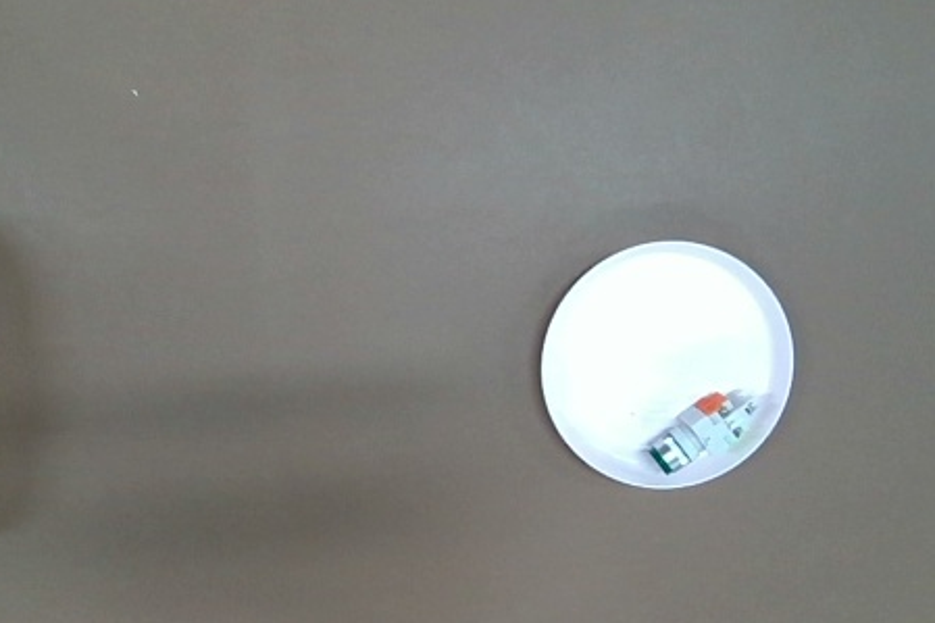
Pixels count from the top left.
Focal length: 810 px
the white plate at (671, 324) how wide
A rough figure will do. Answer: I'd estimate 7 inches.
